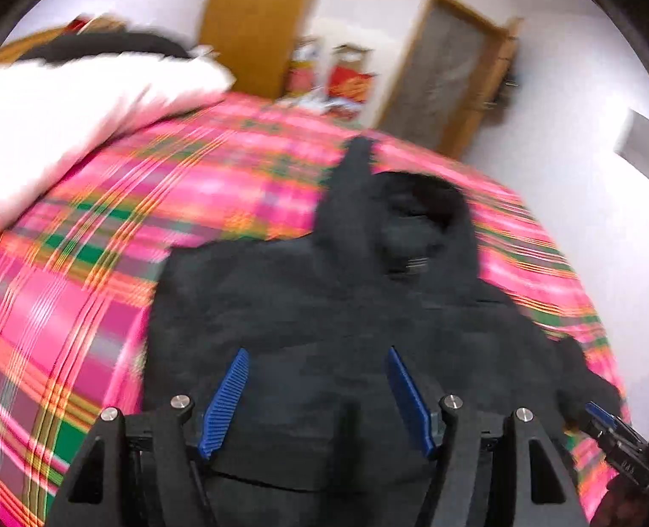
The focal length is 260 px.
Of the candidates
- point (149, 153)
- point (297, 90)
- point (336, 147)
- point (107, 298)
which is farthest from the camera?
point (297, 90)

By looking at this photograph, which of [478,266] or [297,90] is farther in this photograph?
[297,90]

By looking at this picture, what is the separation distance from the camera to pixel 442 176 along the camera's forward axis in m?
0.846

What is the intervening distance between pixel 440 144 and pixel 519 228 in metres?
2.338

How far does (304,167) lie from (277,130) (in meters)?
0.251

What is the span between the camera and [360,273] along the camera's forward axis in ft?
0.918

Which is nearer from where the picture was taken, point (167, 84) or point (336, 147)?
point (167, 84)

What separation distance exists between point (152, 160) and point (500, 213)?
1.010 m

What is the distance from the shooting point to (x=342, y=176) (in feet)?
1.115

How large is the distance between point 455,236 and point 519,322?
6.76 inches

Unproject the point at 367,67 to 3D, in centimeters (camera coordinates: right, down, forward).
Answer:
(42.3, -186.6, 195.1)

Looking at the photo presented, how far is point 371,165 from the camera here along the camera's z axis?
0.374 meters

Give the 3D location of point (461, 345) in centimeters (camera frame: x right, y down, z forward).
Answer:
(15.3, 8.8, 25.3)

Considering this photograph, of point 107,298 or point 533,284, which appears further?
point 533,284

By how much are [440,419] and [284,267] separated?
19.9cm

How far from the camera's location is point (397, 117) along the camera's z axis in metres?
2.533

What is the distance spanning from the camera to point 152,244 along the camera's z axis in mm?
267

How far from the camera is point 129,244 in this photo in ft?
0.833

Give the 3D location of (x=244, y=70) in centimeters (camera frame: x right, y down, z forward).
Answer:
(-61.2, -155.5, 160.2)

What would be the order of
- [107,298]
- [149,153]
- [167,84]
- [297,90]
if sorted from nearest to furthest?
[107,298]
[149,153]
[167,84]
[297,90]

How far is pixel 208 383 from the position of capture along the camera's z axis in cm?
7.9

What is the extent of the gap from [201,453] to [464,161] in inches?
117.28

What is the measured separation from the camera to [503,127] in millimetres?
1736
